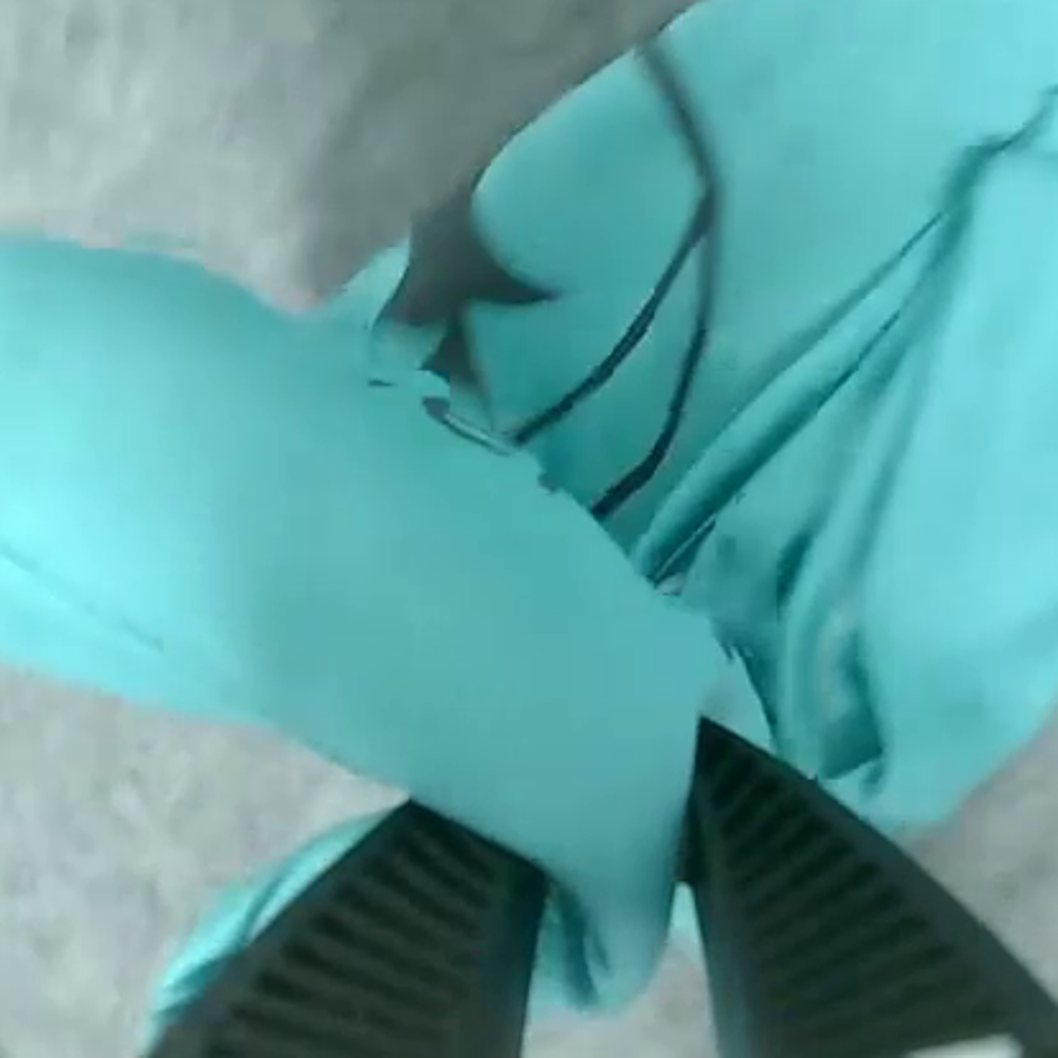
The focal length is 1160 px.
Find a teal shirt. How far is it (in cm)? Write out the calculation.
Position in the image: (951, 353)
Edge pixels: (636, 47), (923, 823)
Span in the image = sqrt((923 - 636)**2 + (823 - 47)**2) = 827 px
Physical span ~ 13.0 cm
Distance from the camera = focal length * physical span / span in the image = 1160 * 13.0 / 827 = 18.2 cm
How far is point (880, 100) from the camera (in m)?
0.168
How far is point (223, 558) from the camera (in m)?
0.108
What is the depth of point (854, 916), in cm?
9.6
